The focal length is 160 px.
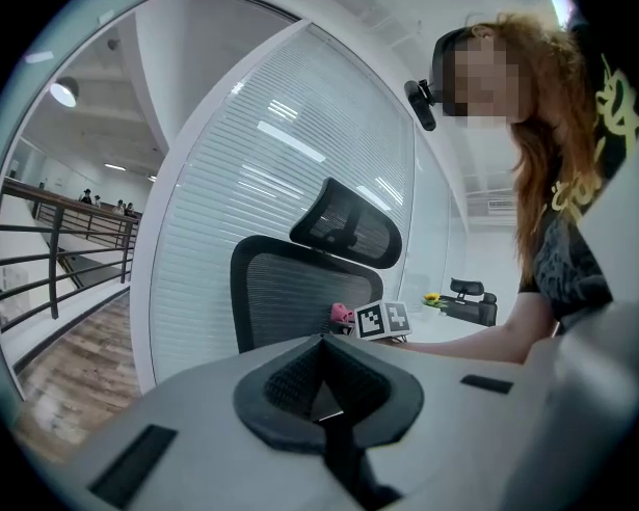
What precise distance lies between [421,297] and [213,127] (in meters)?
1.535

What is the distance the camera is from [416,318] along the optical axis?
2.715 feet

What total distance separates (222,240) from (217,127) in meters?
0.318

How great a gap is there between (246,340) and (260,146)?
1.678ft

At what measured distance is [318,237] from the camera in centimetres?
34.3

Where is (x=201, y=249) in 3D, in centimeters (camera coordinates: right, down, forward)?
(-28.8, -1.3, 32.8)

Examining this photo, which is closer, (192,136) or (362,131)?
(192,136)

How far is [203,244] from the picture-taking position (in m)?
0.331

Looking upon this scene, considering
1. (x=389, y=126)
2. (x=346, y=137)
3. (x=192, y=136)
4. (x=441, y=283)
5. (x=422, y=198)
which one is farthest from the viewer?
(x=441, y=283)

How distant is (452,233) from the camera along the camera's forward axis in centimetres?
167.1

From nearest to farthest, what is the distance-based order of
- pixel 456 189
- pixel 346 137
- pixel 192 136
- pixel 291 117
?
pixel 192 136 < pixel 291 117 < pixel 346 137 < pixel 456 189

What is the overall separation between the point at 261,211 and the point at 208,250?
0.177 meters

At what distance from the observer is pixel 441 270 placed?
1418mm

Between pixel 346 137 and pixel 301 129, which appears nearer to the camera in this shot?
pixel 301 129

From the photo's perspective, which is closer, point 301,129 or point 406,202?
point 301,129

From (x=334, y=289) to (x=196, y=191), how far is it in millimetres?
457

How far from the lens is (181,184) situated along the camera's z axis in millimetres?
280

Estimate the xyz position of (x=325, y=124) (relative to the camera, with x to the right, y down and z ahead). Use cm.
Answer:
(2.6, -53.8, 52.7)

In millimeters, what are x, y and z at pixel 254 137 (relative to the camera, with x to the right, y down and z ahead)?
(-193, -349, 377)

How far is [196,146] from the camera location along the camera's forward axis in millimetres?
286

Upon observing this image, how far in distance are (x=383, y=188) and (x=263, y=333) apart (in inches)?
32.39

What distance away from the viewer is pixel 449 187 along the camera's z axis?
1595 mm

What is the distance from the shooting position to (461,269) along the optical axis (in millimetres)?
2329
